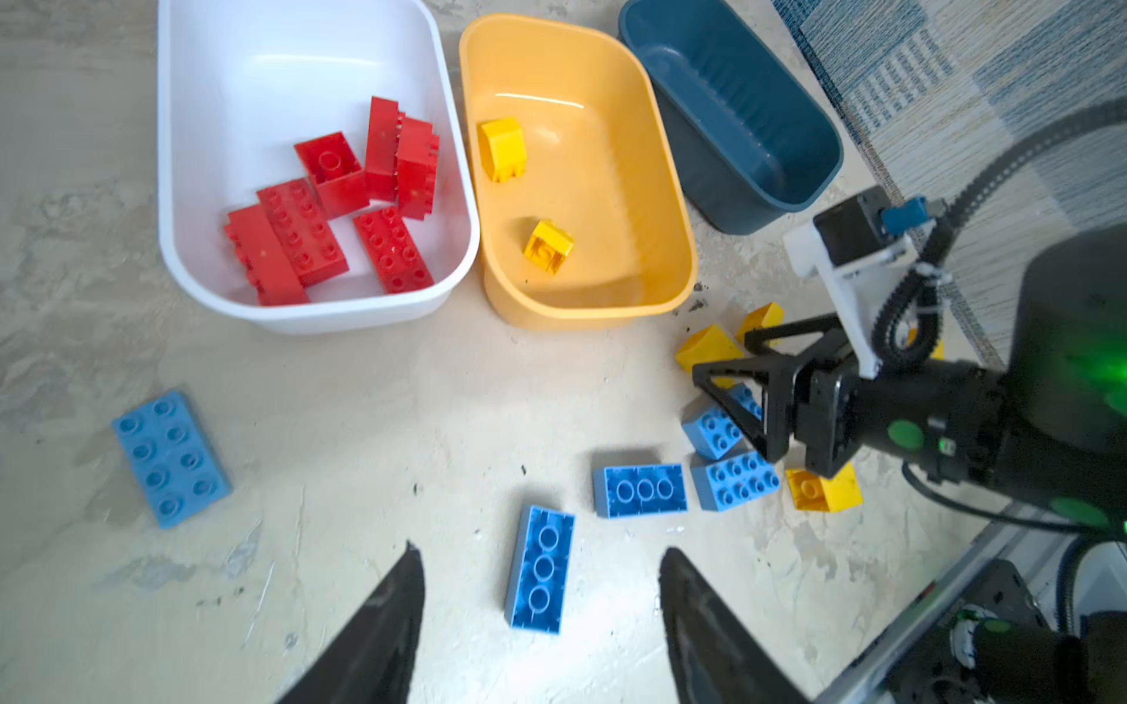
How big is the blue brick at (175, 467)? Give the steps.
Actual span: about 6.5 cm
Edge pixels: (143, 405), (198, 512)
Apparent span = sqrt((198 - 143)^2 + (512 - 405)^2) = 120 px
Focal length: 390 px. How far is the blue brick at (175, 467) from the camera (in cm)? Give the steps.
Depth = focal length * actual span / apparent span = 390 * 6.5 / 120 = 21.1 cm
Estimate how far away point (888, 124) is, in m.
0.546
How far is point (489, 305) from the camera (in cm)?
30.9
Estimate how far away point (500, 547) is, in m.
0.262
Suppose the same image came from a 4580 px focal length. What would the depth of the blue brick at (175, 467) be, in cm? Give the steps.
Depth = focal length * actual span / apparent span = 4580 * 6.5 / 120 = 248.1 cm
